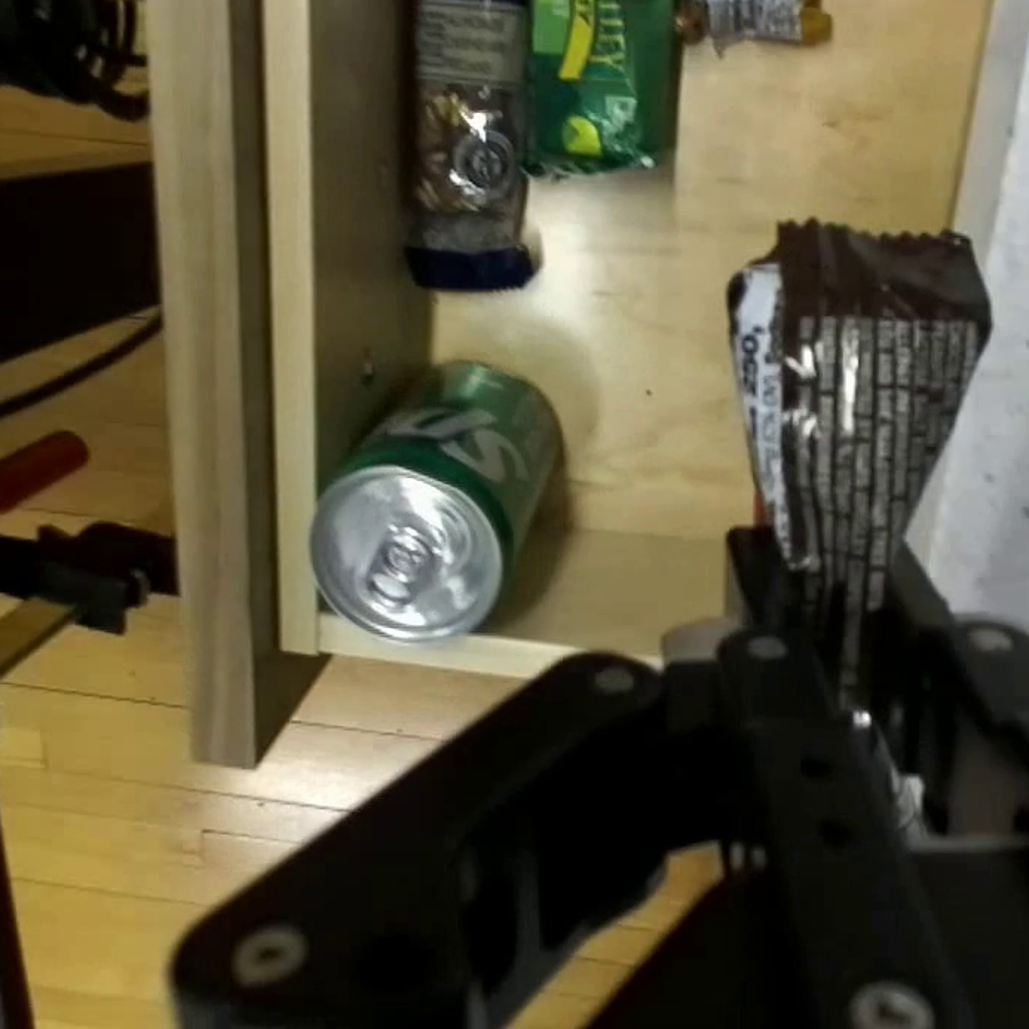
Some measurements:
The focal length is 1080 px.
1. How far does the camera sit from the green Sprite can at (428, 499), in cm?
28.8 centimetres
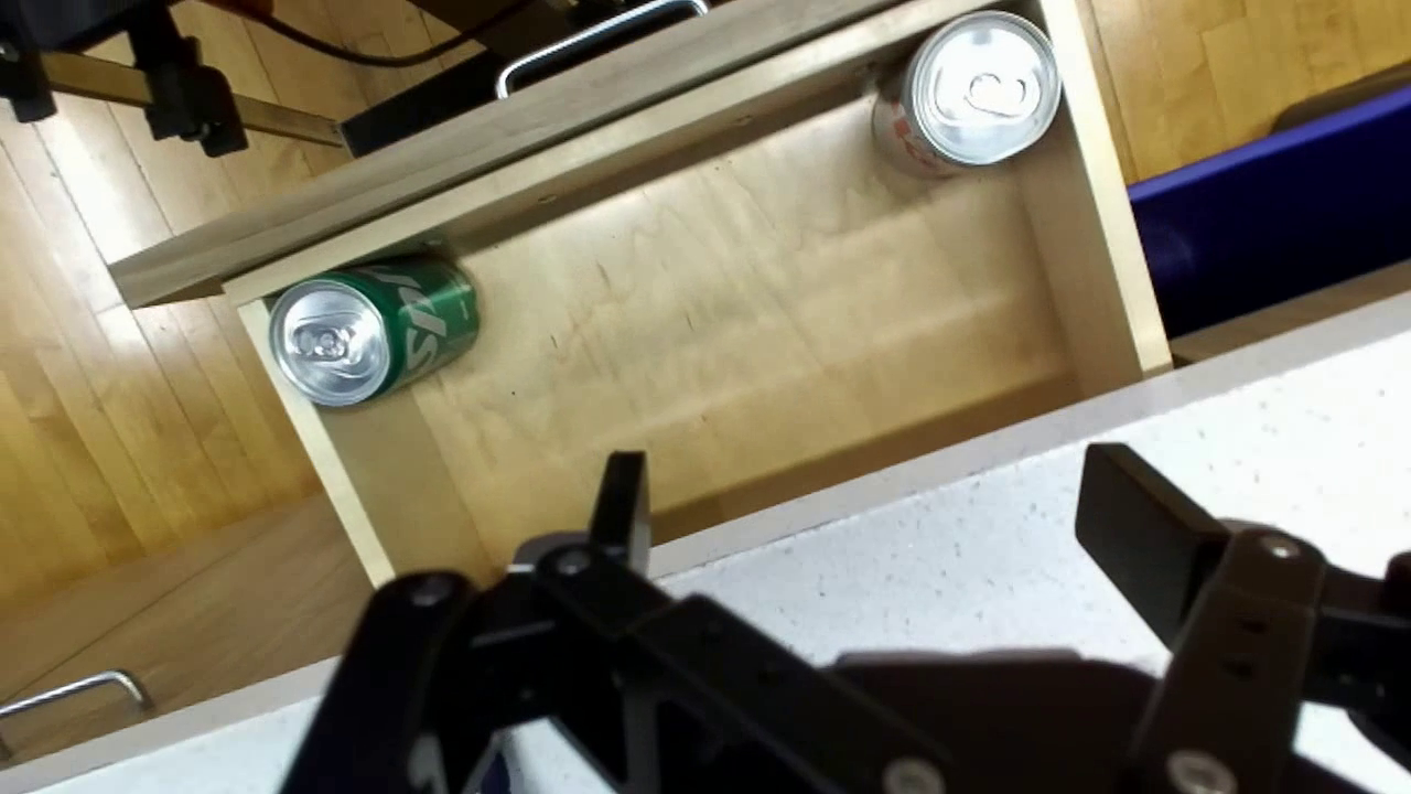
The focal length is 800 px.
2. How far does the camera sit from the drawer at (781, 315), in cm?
42.8 centimetres
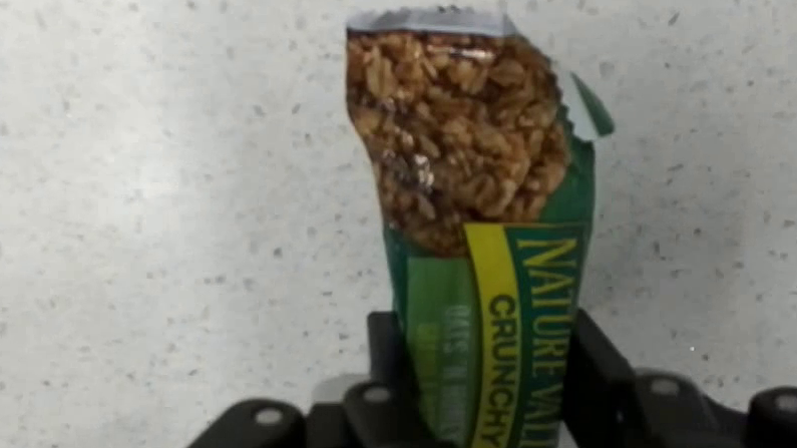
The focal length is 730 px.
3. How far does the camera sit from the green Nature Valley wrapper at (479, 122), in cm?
13.3 centimetres
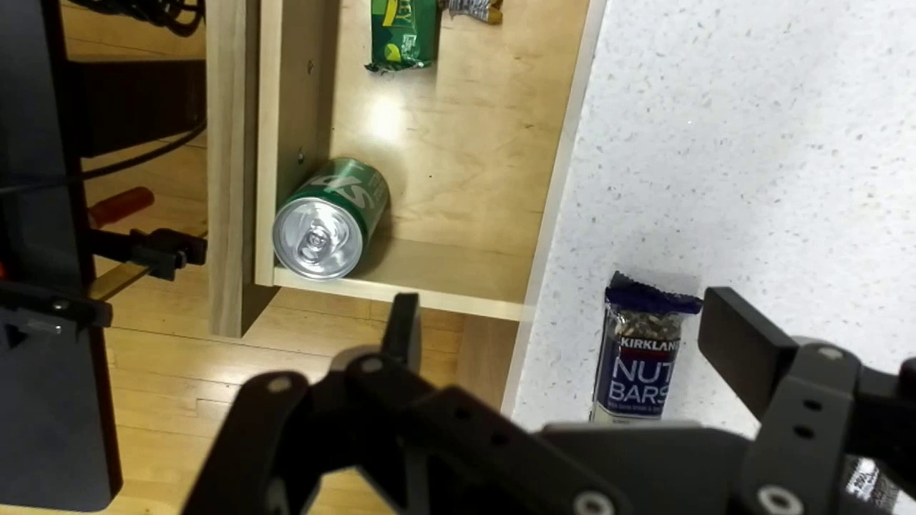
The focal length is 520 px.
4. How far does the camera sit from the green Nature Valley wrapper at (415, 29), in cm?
33.3 centimetres
